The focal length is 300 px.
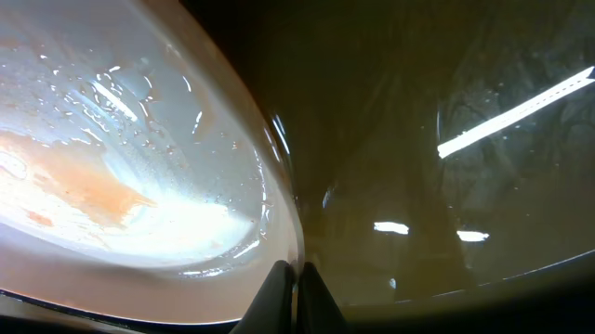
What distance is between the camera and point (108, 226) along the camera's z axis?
0.111m

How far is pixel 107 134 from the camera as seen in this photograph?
0.082m

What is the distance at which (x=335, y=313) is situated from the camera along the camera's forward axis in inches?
2.46

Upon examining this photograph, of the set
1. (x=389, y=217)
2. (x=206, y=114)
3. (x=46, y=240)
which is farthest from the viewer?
(x=46, y=240)

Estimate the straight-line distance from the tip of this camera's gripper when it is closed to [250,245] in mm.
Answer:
22

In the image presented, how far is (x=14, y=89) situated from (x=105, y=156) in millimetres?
28

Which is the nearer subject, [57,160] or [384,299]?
[57,160]

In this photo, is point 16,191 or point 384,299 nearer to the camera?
point 16,191

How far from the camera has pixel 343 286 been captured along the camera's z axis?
134 millimetres

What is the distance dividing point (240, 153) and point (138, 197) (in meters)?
0.041

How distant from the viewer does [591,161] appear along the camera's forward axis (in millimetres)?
72

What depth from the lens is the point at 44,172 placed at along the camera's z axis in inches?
3.84

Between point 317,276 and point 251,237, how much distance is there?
0.108 ft

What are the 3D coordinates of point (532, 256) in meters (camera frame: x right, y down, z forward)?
(0.079, 0.030, 0.100)

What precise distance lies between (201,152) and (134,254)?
0.232ft

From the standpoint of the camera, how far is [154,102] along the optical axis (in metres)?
0.073

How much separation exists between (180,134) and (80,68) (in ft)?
0.090

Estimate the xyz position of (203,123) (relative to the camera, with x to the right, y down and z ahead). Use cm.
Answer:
(-2.3, -1.1, 7.5)

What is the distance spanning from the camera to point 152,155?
8.3 cm

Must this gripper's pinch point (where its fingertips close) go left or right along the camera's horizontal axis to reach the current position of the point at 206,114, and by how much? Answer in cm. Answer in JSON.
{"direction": "left", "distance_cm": 2.1}

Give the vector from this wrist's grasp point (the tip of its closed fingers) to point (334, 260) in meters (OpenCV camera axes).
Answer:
(0.016, 0.003, 0.025)

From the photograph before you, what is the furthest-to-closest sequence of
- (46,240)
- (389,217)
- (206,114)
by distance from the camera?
1. (46,240)
2. (389,217)
3. (206,114)

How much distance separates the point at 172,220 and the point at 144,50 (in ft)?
0.186

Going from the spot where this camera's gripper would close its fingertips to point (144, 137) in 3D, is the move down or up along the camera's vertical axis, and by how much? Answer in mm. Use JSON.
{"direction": "up", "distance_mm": 42}

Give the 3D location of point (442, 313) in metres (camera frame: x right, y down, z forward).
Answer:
(0.065, 0.064, 0.130)

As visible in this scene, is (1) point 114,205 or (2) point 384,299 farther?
(2) point 384,299

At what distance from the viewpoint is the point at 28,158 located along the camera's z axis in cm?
9.5
